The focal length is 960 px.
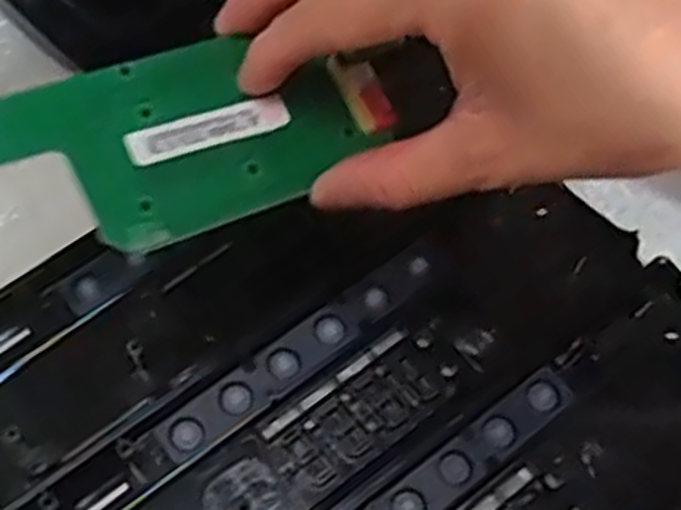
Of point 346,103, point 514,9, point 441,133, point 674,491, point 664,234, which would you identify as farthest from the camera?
point 664,234

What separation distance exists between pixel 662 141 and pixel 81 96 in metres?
0.155

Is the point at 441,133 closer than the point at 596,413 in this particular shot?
Yes

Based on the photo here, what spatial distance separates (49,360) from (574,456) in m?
0.197

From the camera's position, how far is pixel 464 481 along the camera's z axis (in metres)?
0.348

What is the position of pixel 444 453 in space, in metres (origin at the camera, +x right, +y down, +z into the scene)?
(0.038, 0.072, 0.351)

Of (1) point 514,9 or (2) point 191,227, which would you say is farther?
(2) point 191,227

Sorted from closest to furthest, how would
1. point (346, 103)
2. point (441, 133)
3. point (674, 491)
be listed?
point (441, 133) < point (346, 103) < point (674, 491)

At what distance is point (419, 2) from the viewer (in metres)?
0.229

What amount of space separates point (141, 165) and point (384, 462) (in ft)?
0.480

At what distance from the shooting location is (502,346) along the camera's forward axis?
36.9 cm

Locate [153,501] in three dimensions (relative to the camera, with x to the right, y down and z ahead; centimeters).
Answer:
(-6.6, 8.8, 34.0)

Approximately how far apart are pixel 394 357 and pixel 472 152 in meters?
0.130

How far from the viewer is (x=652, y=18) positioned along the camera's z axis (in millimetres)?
231

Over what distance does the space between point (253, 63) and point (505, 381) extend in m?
0.162

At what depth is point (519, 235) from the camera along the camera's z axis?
381 mm

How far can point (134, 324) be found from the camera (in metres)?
0.361

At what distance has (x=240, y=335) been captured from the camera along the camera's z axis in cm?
36.5

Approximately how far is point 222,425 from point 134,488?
0.038 metres

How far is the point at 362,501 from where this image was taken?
13.50 inches

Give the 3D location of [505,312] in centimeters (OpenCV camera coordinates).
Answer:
(6.4, 2.2, 37.3)

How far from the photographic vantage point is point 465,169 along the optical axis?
0.257m

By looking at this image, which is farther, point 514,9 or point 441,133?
point 441,133
